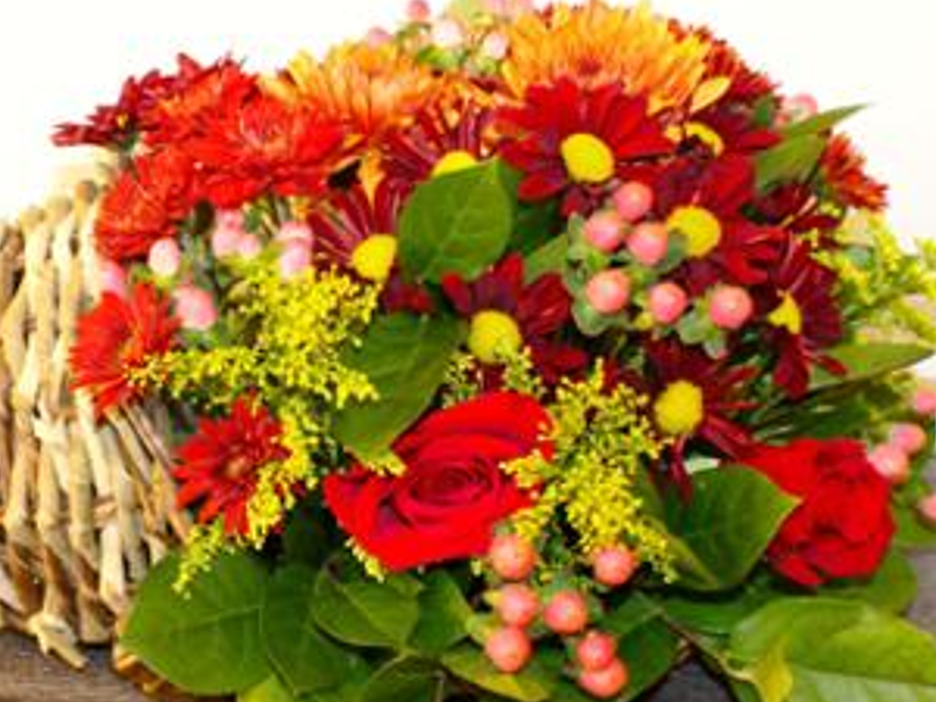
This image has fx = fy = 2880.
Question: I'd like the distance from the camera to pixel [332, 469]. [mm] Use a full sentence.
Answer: Relative to the camera, pixel [332, 469] sits at a depth of 882 millimetres.

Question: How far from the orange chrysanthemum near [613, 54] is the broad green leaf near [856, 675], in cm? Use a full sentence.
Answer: As the crow flies, the broad green leaf near [856, 675] to the orange chrysanthemum near [613, 54] is 20.0 centimetres.

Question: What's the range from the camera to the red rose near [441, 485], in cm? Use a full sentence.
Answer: Measured from the camera, the red rose near [441, 485] is 84.4 centimetres away.

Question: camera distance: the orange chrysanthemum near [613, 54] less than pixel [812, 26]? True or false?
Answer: true

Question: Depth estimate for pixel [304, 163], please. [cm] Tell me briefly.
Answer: The camera sees pixel [304, 163] at a depth of 85.6 centimetres.

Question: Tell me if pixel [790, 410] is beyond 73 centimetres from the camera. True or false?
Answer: true

